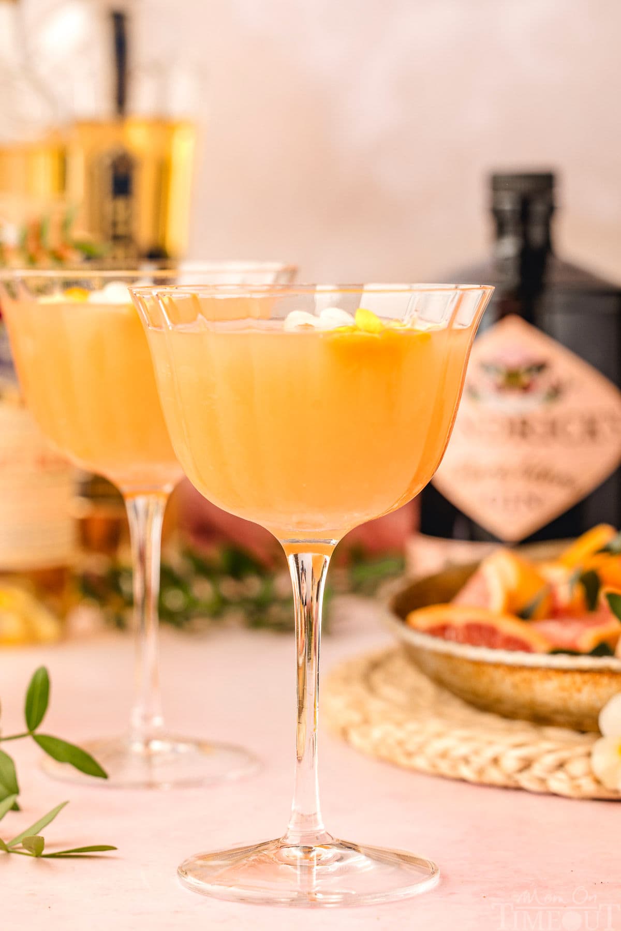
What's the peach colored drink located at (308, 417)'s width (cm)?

8.0 cm

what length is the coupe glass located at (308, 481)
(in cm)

17.2 cm

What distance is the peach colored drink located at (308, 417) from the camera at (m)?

0.581 m

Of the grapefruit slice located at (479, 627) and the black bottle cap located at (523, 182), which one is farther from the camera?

The black bottle cap

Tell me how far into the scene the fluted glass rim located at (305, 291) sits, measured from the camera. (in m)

0.577 m

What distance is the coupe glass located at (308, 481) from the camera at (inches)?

23.0 in

